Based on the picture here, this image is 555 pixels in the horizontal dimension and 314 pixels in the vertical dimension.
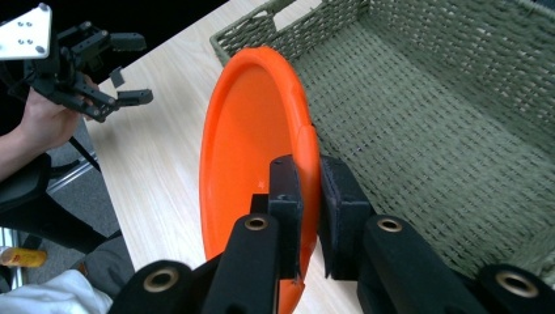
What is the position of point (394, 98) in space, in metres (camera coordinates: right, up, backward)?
(0.162, 0.080, -0.390)

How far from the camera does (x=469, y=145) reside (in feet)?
1.114

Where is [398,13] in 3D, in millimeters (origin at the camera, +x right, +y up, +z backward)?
(177, 208, -411)

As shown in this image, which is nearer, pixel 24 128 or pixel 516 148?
pixel 516 148

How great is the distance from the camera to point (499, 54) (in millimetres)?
320

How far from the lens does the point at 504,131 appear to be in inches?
13.25

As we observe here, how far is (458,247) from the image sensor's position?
0.972 ft

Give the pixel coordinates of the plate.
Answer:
(253,139)

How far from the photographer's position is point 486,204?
308 millimetres

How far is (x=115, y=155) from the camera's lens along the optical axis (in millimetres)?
468

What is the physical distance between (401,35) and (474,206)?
26.8cm

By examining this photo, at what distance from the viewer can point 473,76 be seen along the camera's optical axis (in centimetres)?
36.7

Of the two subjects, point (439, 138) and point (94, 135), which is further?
point (94, 135)

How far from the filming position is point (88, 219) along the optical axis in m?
1.266

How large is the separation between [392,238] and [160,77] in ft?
1.800

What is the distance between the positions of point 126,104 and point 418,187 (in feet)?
1.227

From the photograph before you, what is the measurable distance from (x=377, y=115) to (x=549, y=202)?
0.661 feet

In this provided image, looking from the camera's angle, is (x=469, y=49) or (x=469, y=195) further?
(x=469, y=49)
